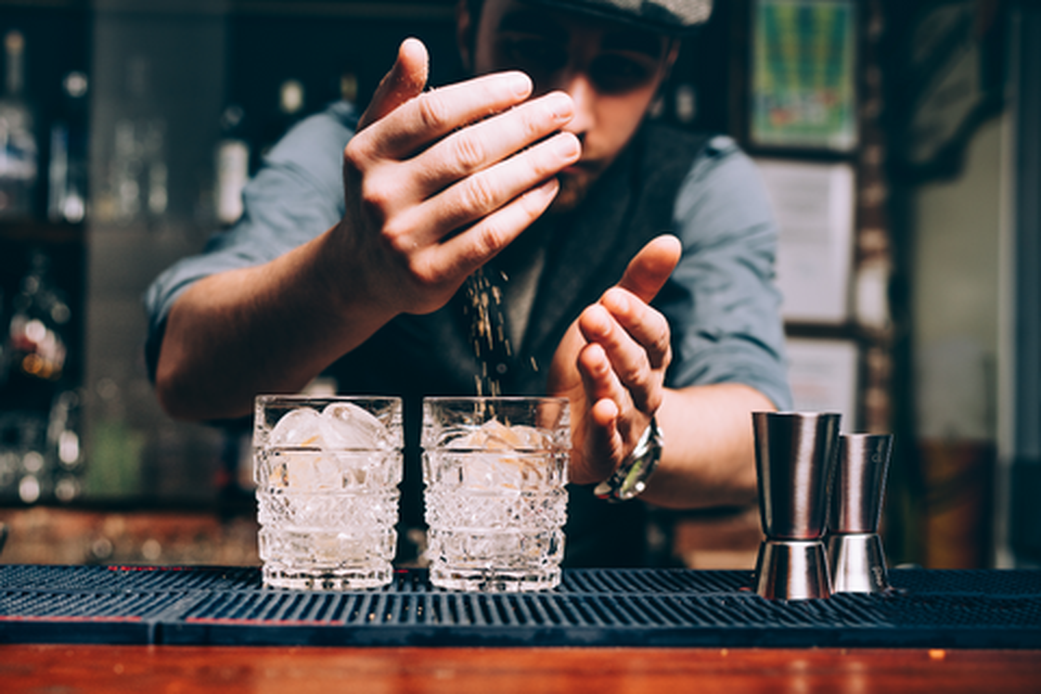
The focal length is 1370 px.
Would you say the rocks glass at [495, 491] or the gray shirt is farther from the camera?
The farther one is the gray shirt.

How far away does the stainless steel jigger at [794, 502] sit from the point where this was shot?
71.7 cm from the camera.

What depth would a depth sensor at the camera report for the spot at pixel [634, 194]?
Its depth is about 107.7 cm.

